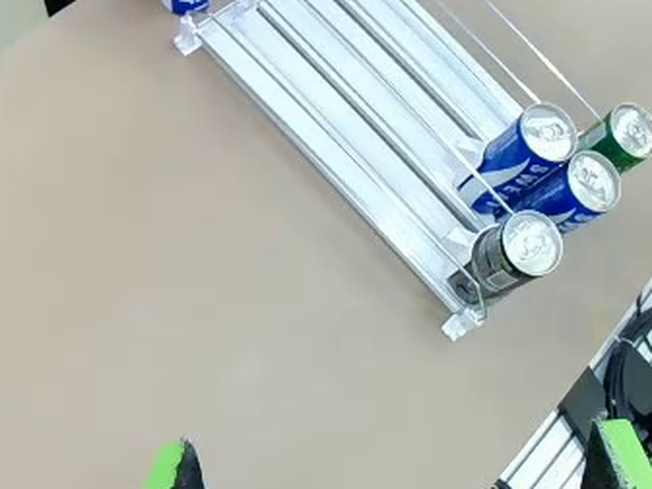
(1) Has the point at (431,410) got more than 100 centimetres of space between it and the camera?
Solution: No.
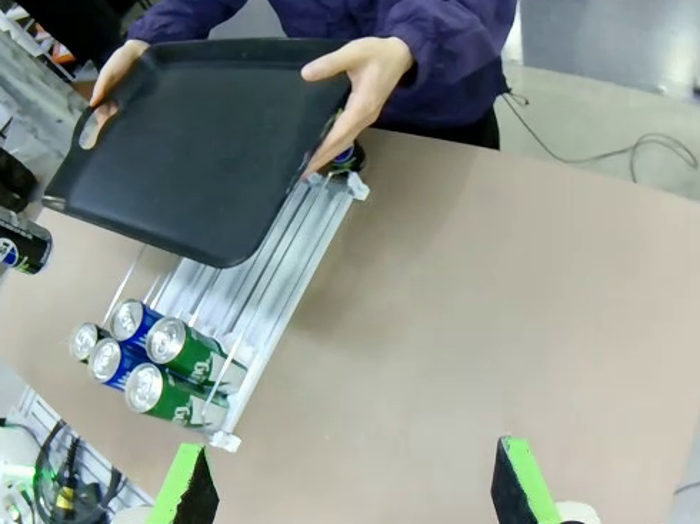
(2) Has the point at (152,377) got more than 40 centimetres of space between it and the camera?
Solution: Yes.
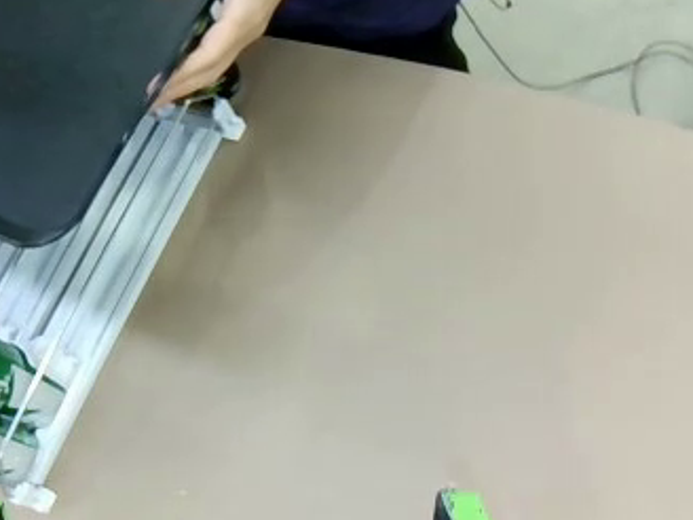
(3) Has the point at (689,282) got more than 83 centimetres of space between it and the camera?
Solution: No.
